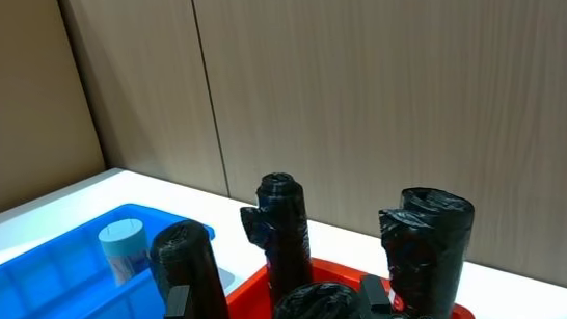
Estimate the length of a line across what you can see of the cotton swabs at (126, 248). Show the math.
True span ≈ 4.5 cm
Edge pixels: (107, 257), (146, 241)
Span in the image = √((146 - 107)² + (257 - 241)²) = 42 px
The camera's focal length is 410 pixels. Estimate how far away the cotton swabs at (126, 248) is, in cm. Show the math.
Distance from the camera = focal length × true span / span in the image = 410 × 4.5 / 42 = 43.9 cm
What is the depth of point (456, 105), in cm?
41.1
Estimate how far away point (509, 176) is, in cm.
40.1
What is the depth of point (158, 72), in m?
0.720
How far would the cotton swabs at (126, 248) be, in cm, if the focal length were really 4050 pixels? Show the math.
Distance from the camera = focal length × true span / span in the image = 4050 × 4.5 / 42 = 433.9 cm
